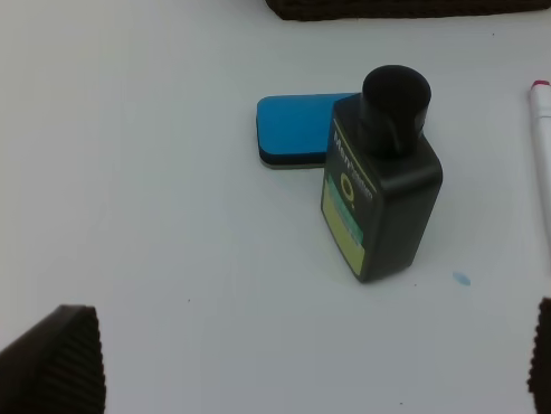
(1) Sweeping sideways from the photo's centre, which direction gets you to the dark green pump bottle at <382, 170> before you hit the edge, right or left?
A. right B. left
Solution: A.
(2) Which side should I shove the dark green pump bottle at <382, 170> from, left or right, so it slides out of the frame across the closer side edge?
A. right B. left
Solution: B.
